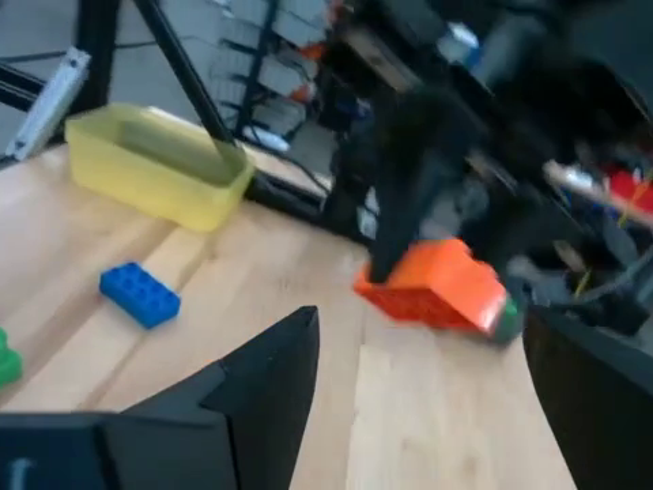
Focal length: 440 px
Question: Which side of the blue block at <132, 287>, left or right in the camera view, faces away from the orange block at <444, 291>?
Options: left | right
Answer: left

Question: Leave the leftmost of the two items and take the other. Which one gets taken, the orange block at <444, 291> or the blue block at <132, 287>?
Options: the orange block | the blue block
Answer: the orange block

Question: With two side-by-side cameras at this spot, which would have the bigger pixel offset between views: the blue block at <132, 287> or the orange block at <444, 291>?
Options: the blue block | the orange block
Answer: the orange block

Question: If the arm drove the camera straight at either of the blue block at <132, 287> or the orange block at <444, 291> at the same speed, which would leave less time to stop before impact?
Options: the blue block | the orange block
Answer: the orange block

